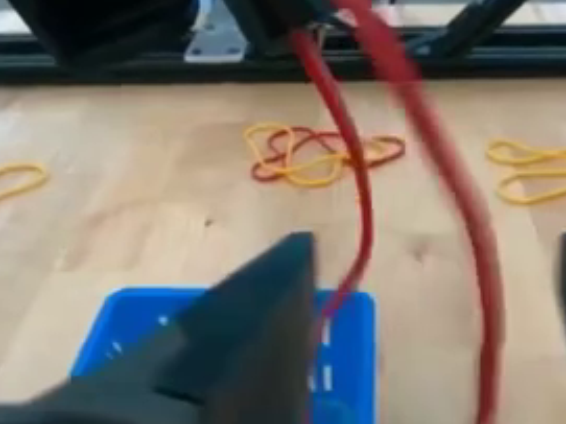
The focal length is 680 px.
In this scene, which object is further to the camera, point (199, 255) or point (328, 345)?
point (199, 255)

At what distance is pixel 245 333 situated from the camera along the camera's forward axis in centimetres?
7.4

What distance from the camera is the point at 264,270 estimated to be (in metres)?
0.093

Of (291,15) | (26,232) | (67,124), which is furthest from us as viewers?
(67,124)

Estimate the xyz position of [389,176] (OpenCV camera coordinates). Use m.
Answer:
(0.072, -0.024, 0.451)

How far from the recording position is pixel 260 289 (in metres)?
0.086

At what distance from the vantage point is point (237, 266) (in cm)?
39.6

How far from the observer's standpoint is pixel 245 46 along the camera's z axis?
58.4cm

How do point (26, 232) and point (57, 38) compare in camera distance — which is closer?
point (57, 38)

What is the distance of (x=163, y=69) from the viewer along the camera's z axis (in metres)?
0.582

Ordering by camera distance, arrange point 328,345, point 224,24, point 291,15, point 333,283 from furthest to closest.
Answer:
point 224,24
point 333,283
point 328,345
point 291,15

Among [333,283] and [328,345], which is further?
[333,283]

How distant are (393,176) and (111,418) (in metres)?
0.415

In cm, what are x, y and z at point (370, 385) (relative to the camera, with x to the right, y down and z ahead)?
(3.3, 6.3, 25.0)

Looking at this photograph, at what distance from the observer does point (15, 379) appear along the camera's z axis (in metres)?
0.347

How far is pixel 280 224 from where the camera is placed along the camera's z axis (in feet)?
1.383

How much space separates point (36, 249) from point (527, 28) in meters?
0.440

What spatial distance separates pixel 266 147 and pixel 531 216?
0.194 m

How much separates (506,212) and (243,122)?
21.6 centimetres

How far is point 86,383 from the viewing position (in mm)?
66

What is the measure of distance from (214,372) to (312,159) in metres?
0.409

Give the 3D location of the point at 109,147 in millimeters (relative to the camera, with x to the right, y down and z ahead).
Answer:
(-124, -48, 513)

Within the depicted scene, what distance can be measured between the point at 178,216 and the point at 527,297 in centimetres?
21.7
